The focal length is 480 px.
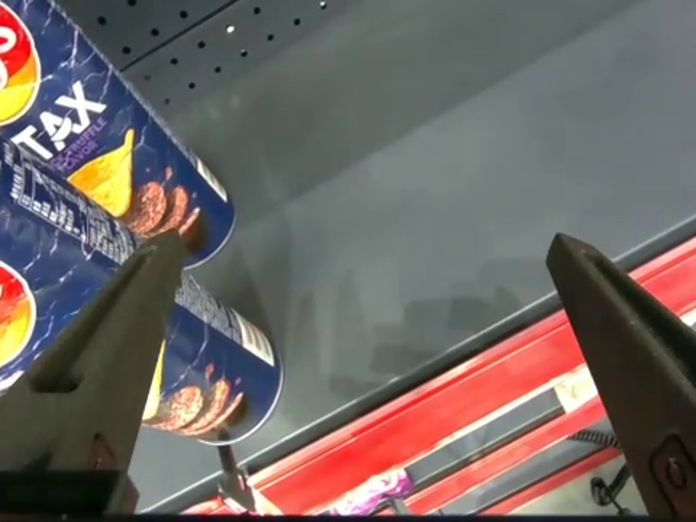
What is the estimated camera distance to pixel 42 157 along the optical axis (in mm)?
219

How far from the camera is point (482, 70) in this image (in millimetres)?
329

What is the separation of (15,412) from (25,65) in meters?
0.180

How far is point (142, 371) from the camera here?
3.88 inches

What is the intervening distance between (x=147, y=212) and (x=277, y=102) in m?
0.154

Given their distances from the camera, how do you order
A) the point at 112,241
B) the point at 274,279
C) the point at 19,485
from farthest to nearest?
the point at 274,279, the point at 112,241, the point at 19,485

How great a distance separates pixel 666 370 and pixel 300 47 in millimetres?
382

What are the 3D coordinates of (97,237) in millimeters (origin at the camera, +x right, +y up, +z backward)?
(-79, 7, -147)

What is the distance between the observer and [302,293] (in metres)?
0.282

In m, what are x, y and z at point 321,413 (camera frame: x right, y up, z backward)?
(-0.015, -0.078, -0.243)

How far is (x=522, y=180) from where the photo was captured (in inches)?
10.94

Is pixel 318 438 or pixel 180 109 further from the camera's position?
pixel 180 109

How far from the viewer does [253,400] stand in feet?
0.768

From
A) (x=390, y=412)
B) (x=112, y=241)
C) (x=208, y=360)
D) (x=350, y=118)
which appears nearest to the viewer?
(x=112, y=241)

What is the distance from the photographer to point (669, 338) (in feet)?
0.304

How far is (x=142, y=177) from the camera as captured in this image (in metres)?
0.256

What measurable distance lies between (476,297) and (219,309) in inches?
5.09

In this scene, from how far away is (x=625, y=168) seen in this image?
26.3 cm

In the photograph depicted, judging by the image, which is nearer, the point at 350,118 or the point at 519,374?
the point at 519,374

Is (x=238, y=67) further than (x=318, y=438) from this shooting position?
Yes

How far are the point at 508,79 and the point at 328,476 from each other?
0.874 ft

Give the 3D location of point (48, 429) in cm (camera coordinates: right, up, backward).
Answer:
(-4.6, -2.6, -7.0)

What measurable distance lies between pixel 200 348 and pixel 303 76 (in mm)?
263
